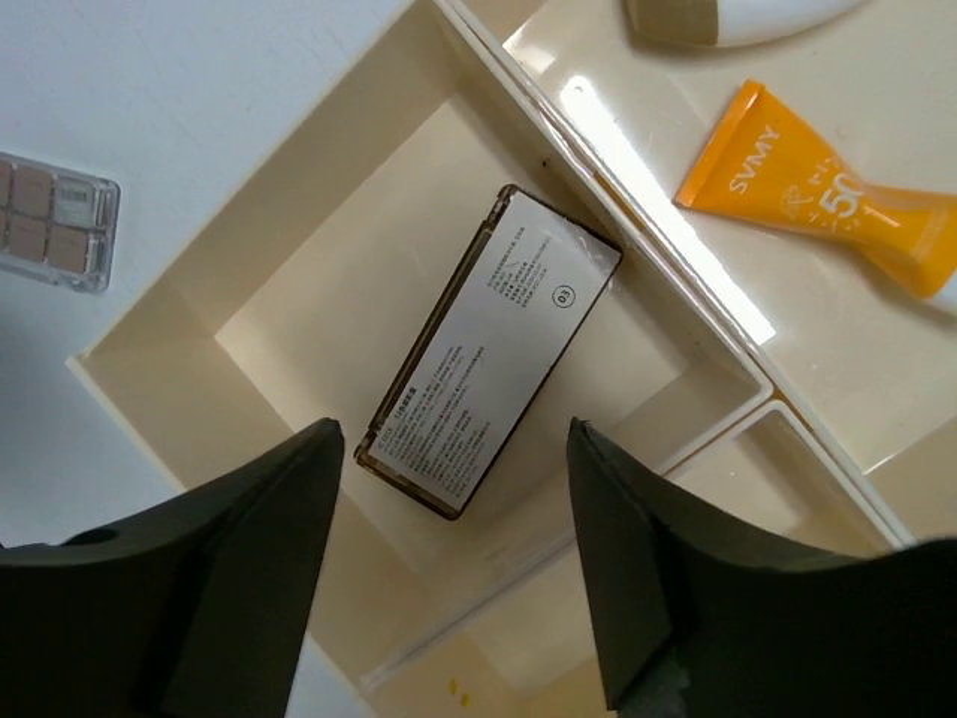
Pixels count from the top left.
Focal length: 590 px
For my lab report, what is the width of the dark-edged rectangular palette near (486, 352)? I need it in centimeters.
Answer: Roughly 5.0 cm
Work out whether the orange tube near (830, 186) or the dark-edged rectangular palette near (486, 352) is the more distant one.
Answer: The dark-edged rectangular palette
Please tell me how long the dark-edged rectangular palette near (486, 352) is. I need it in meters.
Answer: Roughly 0.128 m
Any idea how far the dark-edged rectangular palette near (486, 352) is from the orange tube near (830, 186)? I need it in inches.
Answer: Roughly 5.0 in
